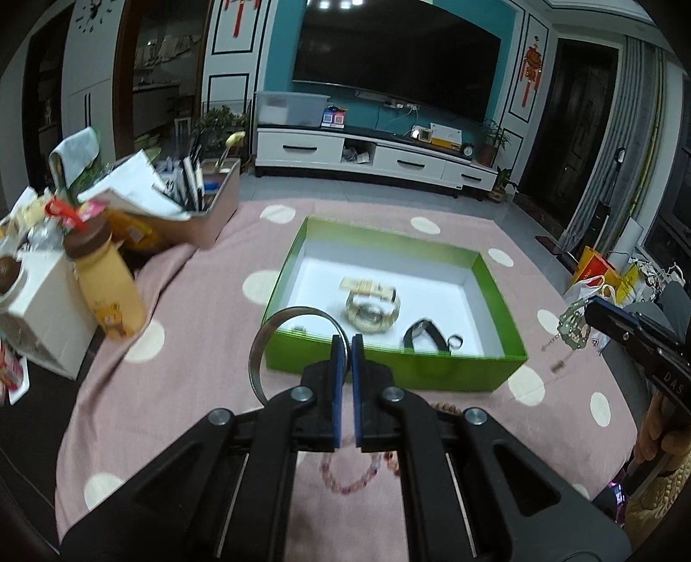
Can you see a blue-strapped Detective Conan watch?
Nope
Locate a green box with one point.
(x=439, y=371)
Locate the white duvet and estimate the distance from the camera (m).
I don't see any white duvet in this image.
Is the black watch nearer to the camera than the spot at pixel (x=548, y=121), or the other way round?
The black watch
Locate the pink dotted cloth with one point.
(x=194, y=381)
